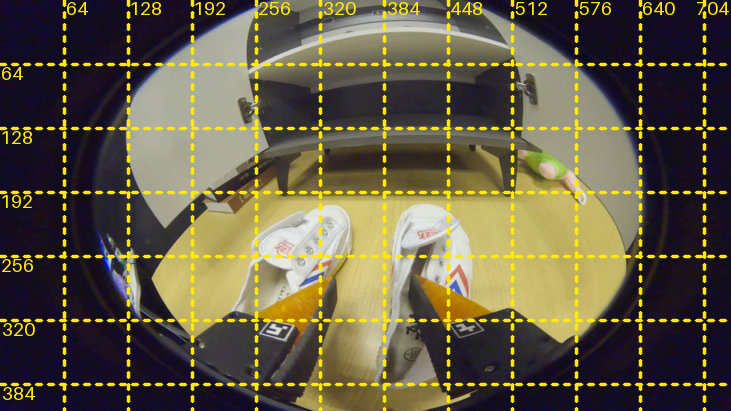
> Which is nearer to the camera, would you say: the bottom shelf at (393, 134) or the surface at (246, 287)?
the surface at (246, 287)
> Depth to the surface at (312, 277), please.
0.144 meters
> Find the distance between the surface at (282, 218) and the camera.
0.308 meters
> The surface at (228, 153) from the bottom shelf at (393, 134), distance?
0.251 meters
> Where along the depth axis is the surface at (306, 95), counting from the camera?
0.401 meters
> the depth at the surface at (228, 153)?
0.210 meters
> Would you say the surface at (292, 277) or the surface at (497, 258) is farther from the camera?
the surface at (497, 258)
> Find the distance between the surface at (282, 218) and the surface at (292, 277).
0.201 meters
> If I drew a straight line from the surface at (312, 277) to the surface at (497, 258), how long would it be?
0.212 meters
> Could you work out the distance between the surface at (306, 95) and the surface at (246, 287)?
0.530 meters
